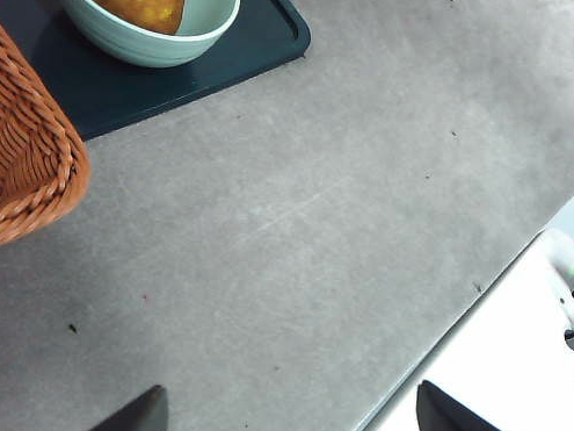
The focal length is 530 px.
**Tell me whether the teal bowl at pixel (x=209, y=14) sits left of the fingers.
a. Yes b. No**
a

**What forward distance along the gripper's pointing direction separates the fingertips from the teal bowl at pixel (x=209, y=14)?
a. 141 mm b. 310 mm c. 678 mm**
b

**Which way, up or down in its own camera frame, should the end effector shift to point directly at the teal bowl at pixel (x=209, y=14)?
a. down b. up**
b

